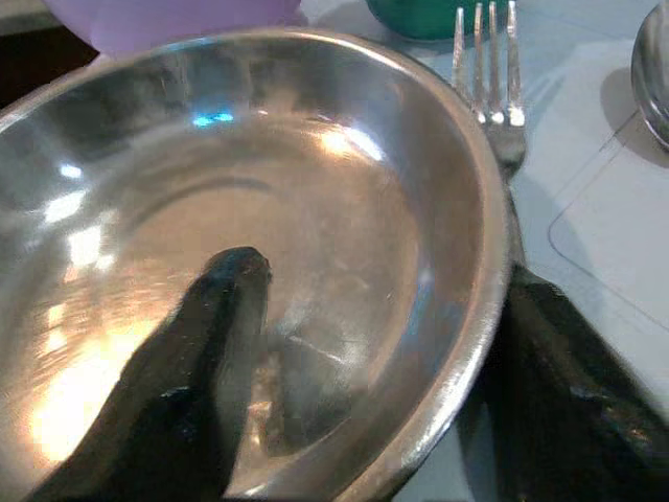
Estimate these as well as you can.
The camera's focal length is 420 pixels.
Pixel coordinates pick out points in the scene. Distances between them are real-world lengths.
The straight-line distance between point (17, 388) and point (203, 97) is 11.6 centimeters.
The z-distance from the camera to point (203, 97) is 16.7 centimeters.
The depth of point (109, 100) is 16.2 centimeters.
